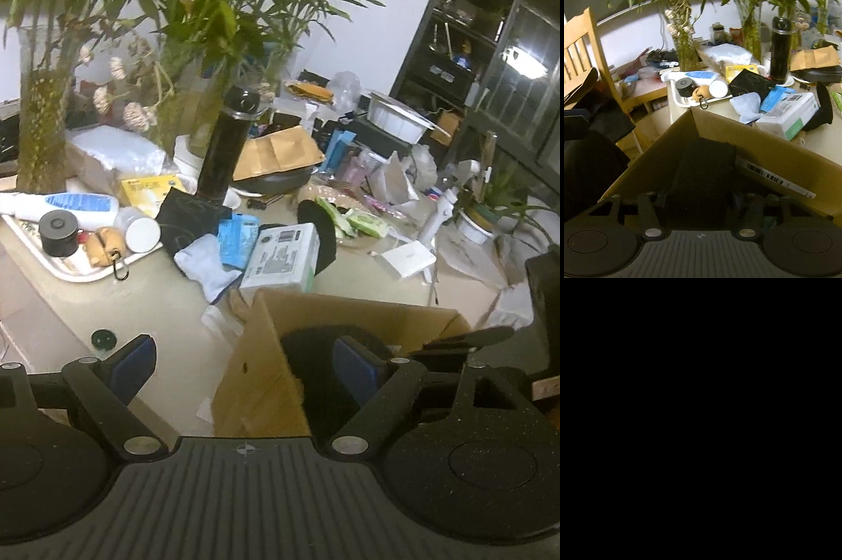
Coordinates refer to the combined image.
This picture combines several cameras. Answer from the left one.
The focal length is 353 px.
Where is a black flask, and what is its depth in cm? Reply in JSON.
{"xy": [229, 144], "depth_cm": 62.0}
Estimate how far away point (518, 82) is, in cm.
157.8
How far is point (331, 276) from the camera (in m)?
0.649
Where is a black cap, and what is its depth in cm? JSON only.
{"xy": [324, 234], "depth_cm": 56.8}
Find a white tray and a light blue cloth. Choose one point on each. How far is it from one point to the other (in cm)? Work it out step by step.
White tray: pixel (69, 272), depth ~ 43.9 cm
Light blue cloth: pixel (201, 262), depth ~ 49.2 cm
Offset in the image plane ~ 18.0 cm
Depth offset = 49.2 - 43.9 = 5.3 cm
Distance = sqrt(offset in the image plane**2 + depth offset**2) = sqrt(18.0**2 + 5.3**2) = 18.8 cm
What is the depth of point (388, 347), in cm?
35.4
